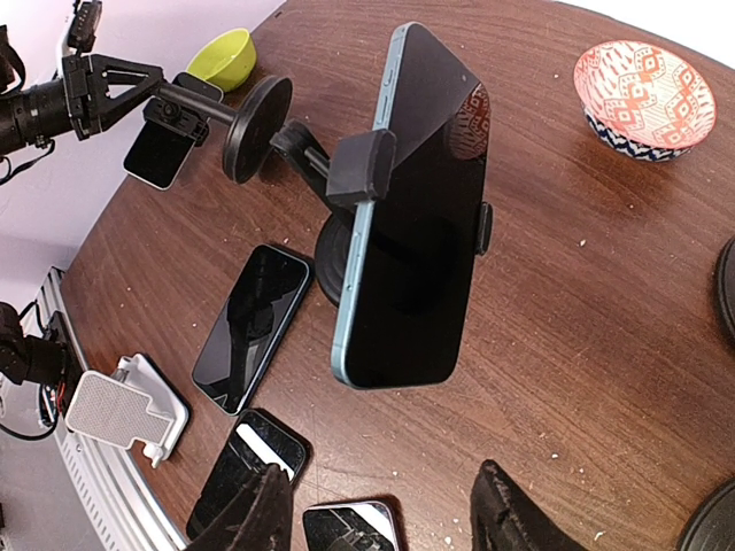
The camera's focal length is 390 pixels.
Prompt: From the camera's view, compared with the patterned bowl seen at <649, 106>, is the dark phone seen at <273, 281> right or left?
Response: Left.

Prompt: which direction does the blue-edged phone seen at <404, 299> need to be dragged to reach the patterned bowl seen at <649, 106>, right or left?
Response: Right.

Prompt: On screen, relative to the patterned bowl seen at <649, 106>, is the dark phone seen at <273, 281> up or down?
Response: Down.

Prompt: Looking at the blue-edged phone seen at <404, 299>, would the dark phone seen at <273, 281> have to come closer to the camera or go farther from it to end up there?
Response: Closer.

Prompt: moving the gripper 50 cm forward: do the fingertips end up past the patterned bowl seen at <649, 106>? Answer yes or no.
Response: Yes.

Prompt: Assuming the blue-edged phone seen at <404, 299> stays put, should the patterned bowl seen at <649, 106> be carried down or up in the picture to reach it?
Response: Down.

